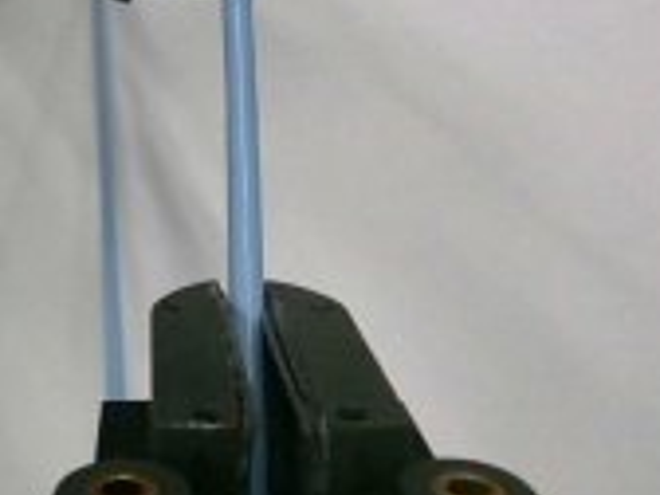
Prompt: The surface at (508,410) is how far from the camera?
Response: 218 mm

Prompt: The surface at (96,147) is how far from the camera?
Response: 269 mm

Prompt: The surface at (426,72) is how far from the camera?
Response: 282 mm

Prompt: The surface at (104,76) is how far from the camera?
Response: 286 mm

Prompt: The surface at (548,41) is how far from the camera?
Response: 288 mm

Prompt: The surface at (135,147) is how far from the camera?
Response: 268 mm

